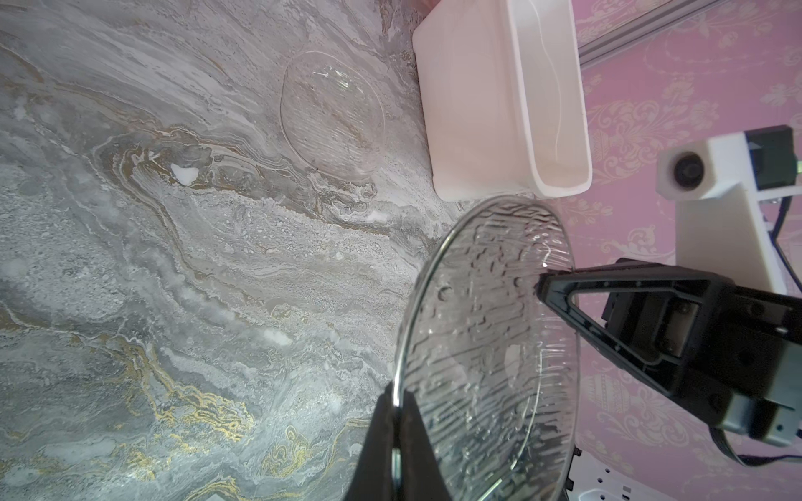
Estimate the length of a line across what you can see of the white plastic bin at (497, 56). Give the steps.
Real size ~ 27.1 cm
Edge pixels: (423, 108), (582, 88)
Size in the image = sqrt((582 - 423)**2 + (108 - 88)**2) = 160 px
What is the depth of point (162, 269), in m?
0.253
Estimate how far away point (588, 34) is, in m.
0.629
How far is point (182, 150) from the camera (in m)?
0.268
